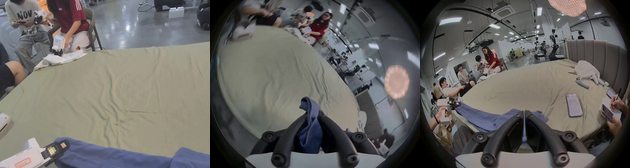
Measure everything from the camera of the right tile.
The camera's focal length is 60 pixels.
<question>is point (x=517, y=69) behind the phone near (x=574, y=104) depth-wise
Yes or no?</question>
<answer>yes</answer>
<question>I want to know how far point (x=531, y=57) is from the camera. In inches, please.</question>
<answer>217.0 in</answer>
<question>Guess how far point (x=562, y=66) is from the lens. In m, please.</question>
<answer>0.689 m</answer>
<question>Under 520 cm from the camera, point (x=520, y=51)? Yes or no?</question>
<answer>no</answer>
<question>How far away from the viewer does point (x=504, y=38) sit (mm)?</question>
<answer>6224 mm</answer>
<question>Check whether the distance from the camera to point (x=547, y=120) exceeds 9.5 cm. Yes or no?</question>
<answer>yes</answer>
